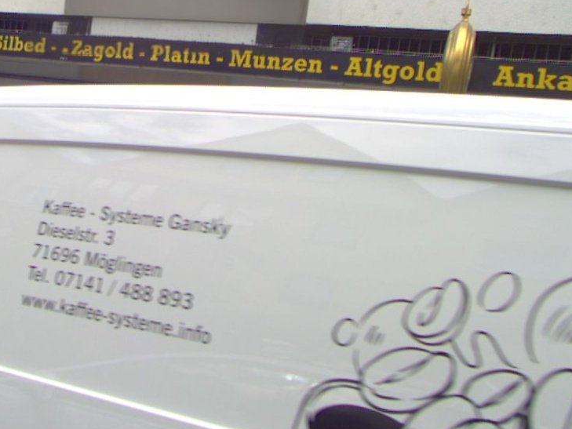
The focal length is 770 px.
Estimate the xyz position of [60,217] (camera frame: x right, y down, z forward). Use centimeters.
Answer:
(-49, 1, 163)

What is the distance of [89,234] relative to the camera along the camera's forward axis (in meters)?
1.48

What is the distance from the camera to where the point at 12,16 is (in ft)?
36.1

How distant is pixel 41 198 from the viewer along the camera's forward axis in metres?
1.68

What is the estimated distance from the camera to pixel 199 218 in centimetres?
130

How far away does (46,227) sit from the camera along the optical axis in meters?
1.65

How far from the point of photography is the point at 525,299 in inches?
58.9

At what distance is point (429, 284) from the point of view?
60.5 inches

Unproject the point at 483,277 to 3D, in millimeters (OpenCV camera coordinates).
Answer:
(282, 90, 1248)

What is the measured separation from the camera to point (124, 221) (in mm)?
1582

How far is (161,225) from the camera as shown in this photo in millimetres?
1318

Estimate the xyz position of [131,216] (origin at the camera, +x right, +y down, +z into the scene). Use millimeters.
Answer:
(-287, 3, 1411)

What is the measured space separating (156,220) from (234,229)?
183 millimetres

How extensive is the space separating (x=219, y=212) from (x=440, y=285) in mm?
473
